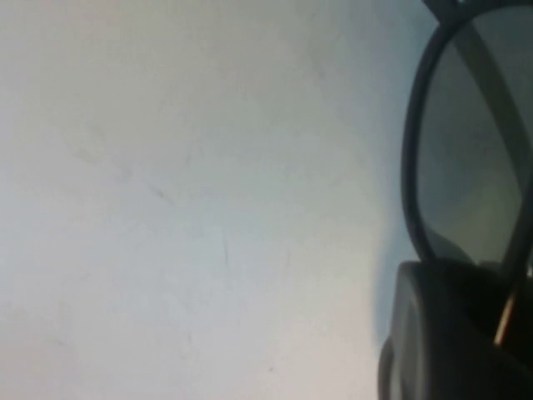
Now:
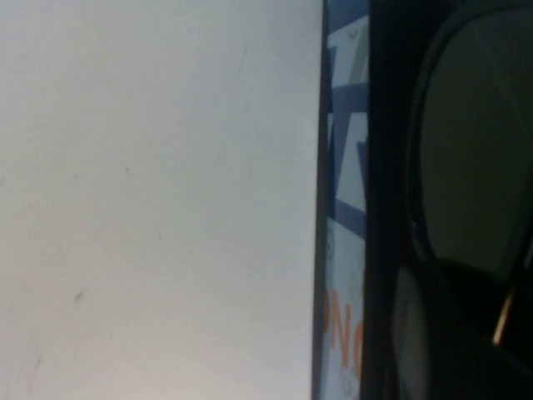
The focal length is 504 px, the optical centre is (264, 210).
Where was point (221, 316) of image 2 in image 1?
out of view
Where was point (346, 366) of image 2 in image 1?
out of view
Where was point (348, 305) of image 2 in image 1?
out of view
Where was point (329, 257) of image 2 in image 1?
out of view
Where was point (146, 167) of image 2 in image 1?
out of view
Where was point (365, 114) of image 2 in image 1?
out of view
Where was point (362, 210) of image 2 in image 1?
out of view
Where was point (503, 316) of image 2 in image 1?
on the gripper
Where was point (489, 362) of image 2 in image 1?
on the gripper
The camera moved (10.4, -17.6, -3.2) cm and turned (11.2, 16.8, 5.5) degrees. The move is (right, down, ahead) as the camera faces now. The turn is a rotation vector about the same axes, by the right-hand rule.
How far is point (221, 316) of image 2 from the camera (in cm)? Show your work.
Match in image 1: out of view, so can't triangulate
Depth ≈ 18.0 cm
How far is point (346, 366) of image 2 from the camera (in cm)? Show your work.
Match in image 1: out of view, so can't triangulate
Depth ≈ 16.0 cm
